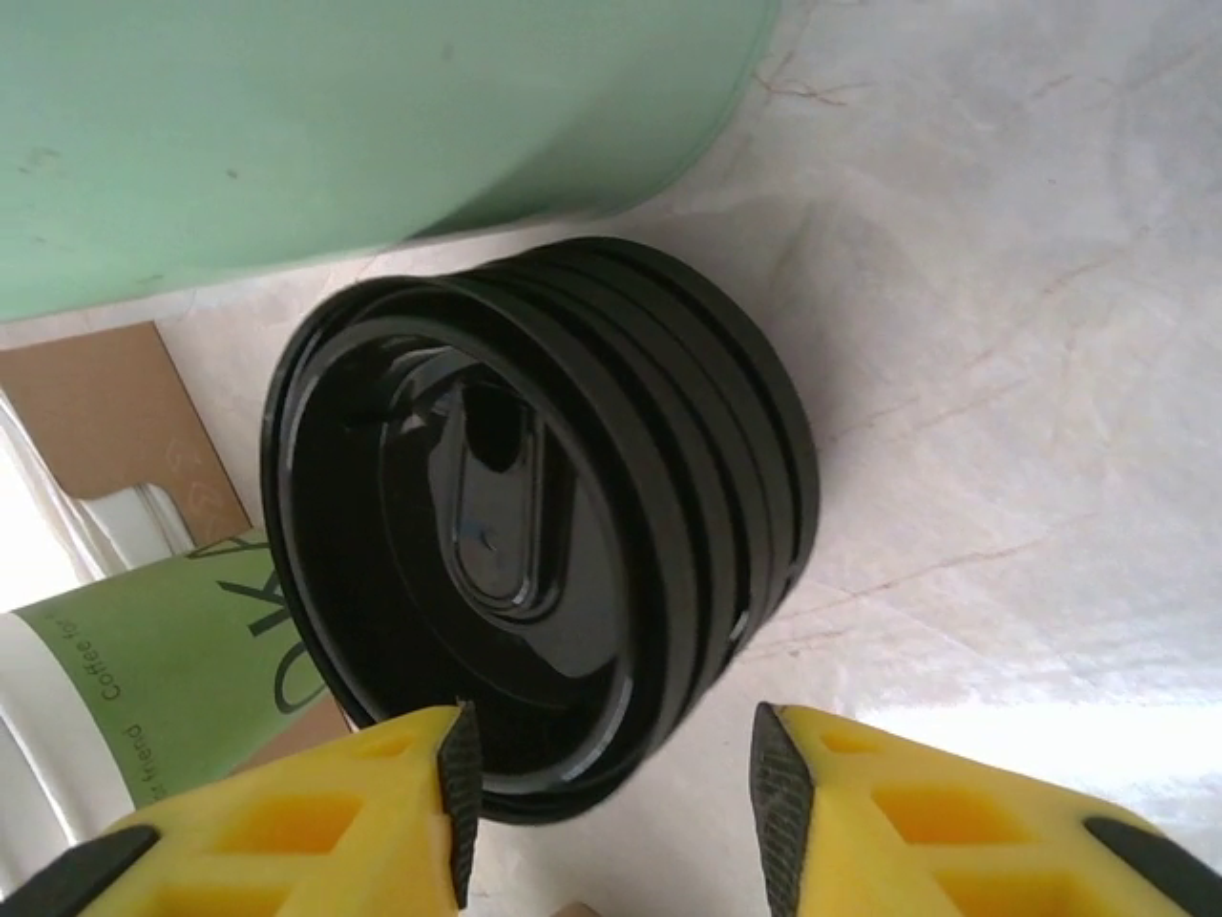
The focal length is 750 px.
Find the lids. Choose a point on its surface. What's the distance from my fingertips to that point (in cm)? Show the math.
Where the fingertips would meet: pixel (614, 744), depth ≈ 9.3 cm
Lids: pixel (543, 575), depth ≈ 12.9 cm
Ahead = object depth - fingertip depth = 12.9 - 9.3 = 3.6 cm
Right of the fingertips ≈ -1.2 cm
Down from the fingertips ≈ -1.5 cm
Total distance = √(ahead² + right² + down²) = √(3.6² + (-1.2)² + (-1.5)²) = 4.1 cm
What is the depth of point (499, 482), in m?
0.127
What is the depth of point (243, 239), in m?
0.086
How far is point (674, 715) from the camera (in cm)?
10.7
